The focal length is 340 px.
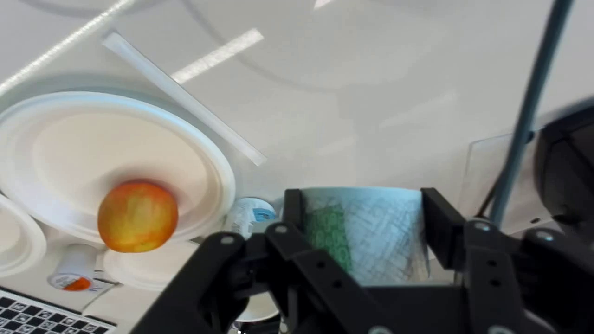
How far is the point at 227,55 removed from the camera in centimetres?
28.1

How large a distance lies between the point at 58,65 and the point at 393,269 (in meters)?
0.294

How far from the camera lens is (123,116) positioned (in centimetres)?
31.0

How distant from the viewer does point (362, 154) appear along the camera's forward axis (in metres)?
0.379

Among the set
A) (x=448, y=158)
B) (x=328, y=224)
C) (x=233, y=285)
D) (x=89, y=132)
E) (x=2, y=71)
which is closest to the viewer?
(x=233, y=285)

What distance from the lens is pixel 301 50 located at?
0.936 ft

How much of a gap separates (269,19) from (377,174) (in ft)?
0.721

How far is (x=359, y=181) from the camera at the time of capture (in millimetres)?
411

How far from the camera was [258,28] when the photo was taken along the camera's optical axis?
0.268 metres

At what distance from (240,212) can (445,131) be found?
0.242 metres

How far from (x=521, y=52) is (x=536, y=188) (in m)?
0.221

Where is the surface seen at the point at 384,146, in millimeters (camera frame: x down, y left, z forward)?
(-25, -93, 374)

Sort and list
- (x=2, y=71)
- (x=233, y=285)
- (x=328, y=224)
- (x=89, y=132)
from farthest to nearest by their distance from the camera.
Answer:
(x=89, y=132) → (x=2, y=71) → (x=328, y=224) → (x=233, y=285)

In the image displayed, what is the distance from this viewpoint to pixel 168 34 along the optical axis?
264 millimetres

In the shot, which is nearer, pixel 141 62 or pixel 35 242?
pixel 141 62

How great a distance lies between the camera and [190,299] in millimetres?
89

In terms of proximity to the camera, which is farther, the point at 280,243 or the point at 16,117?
the point at 16,117

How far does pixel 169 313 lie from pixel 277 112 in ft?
0.852

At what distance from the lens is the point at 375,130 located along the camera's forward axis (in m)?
0.357

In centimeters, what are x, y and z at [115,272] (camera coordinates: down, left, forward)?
(14.5, 25.9, 48.0)

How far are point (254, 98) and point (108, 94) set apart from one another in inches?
4.70

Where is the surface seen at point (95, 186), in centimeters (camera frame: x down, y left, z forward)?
(1.9, 22.2, 37.0)
